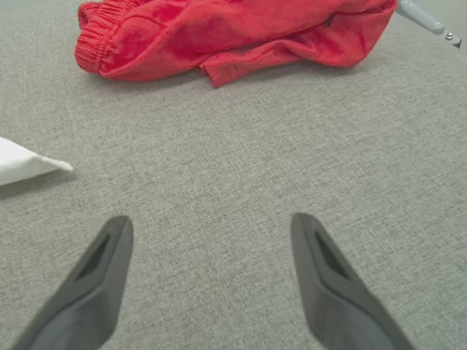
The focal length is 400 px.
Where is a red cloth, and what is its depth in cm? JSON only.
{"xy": [219, 7], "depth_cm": 22.9}
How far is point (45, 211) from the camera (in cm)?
19.9
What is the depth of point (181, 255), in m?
0.179
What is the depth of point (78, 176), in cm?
21.2
